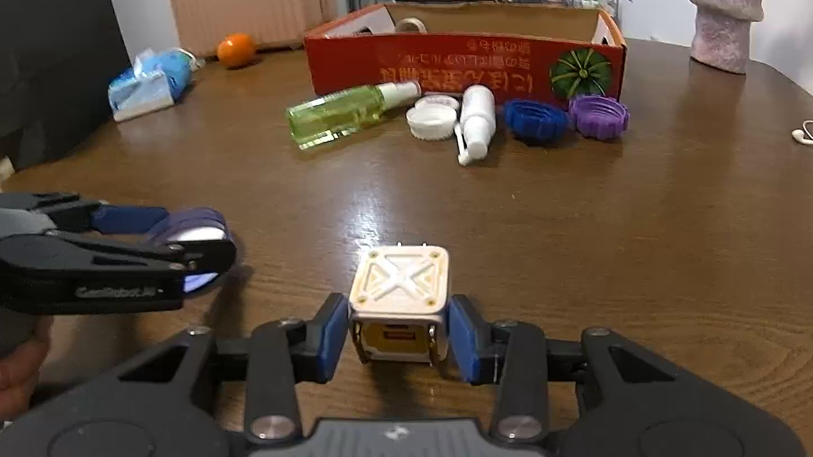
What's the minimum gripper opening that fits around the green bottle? ~3.7 cm
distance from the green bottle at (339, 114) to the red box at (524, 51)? ~17.6 cm
